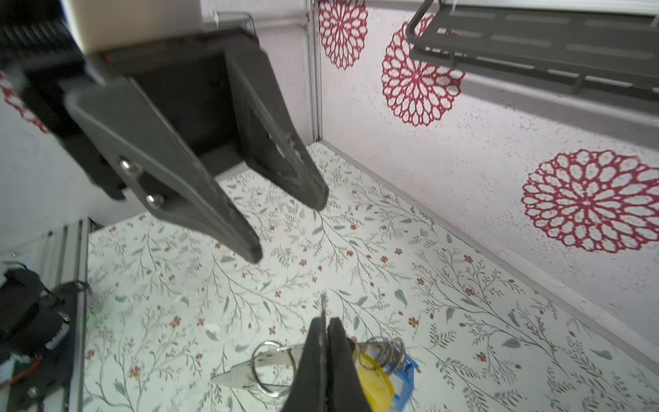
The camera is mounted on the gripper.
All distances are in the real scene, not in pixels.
A straight line from the spot at x=277, y=300 to the spot at x=208, y=327 would be 124 millimeters long.
In terms of distance to the camera, between the spot at x=208, y=327 and the spot at x=97, y=27 the larger belongs to the spot at x=208, y=327.
The estimated distance from the spot at x=488, y=350 to the spot at x=97, y=27 is 541 millimeters.
The depth of the spot at x=175, y=276 is 480 millimeters.
From the lens, the spot at x=277, y=300 is about 440 millimeters away.
In this photo, of the spot at x=183, y=169 and the spot at x=488, y=350, the more distant one is the spot at x=488, y=350.
Along the camera's viewing axis, the spot at x=277, y=270 is 485 millimeters out.
